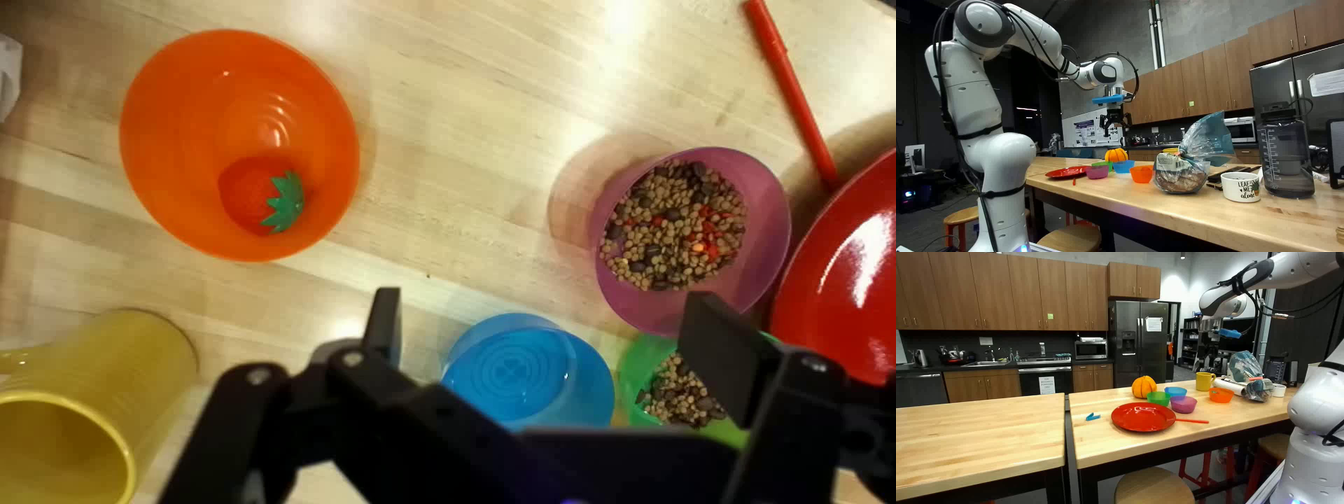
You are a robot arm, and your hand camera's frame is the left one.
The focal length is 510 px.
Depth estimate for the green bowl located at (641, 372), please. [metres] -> about 0.346 metres
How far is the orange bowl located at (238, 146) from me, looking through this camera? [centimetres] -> about 30.6 centimetres
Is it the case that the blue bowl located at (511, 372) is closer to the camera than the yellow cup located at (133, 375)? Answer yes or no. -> no
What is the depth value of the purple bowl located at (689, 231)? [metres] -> about 0.333 metres
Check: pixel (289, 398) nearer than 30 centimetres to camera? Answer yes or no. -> yes
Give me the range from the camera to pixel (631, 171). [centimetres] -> about 32.4 centimetres
